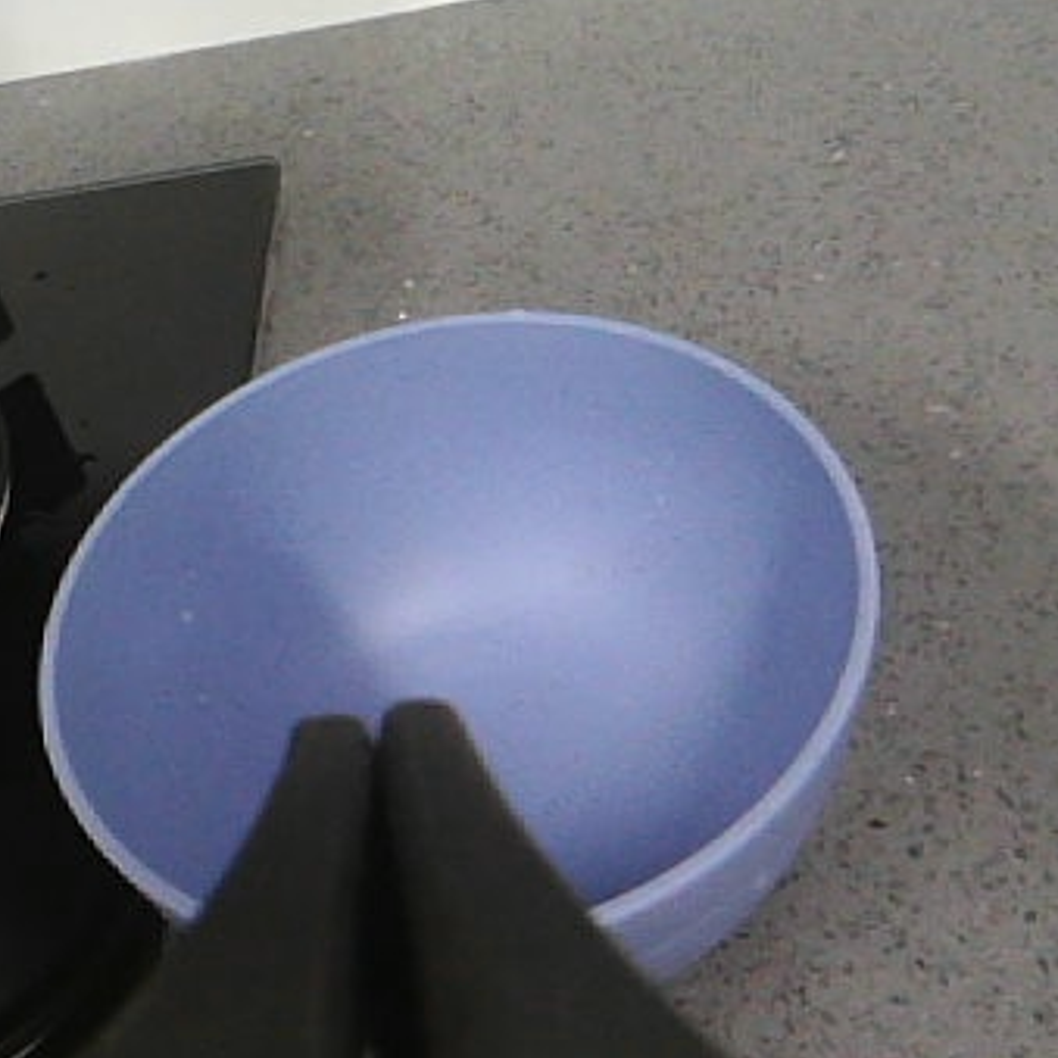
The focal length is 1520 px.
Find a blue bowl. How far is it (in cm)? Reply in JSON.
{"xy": [557, 525], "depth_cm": 35.4}
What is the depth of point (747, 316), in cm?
42.7
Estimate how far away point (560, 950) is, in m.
0.080
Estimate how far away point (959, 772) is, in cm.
30.6
